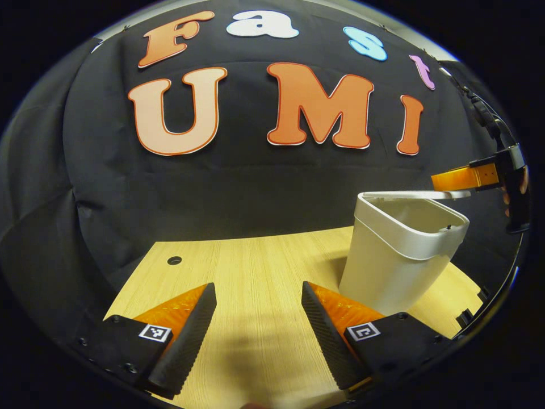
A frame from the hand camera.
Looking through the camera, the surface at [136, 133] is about 0.41 m away.
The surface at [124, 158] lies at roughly 0.44 m from the camera.
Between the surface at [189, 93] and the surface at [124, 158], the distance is 0.32 m.
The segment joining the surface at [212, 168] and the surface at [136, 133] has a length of 0.29 m.
